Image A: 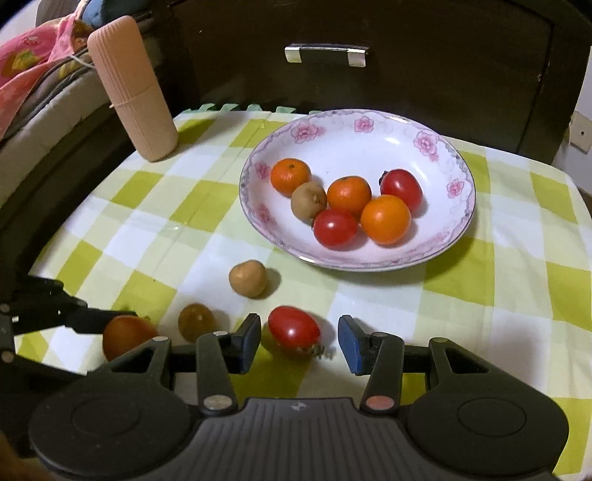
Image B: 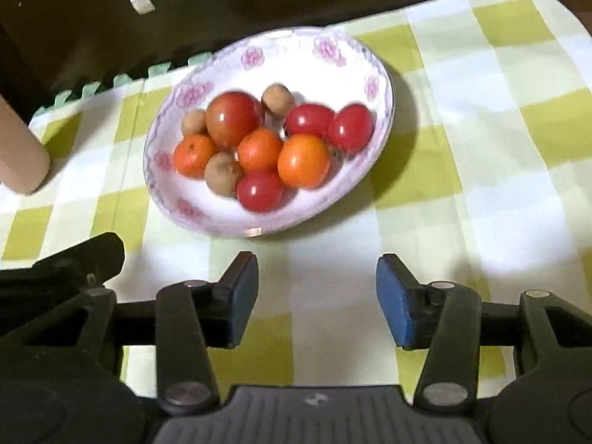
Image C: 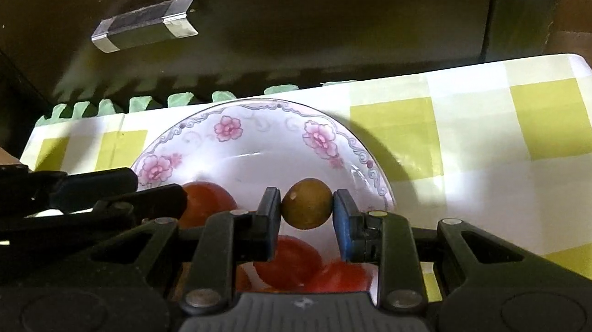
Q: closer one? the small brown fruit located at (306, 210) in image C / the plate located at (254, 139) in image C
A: the small brown fruit
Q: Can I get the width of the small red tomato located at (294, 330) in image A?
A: approx. 30 millimetres
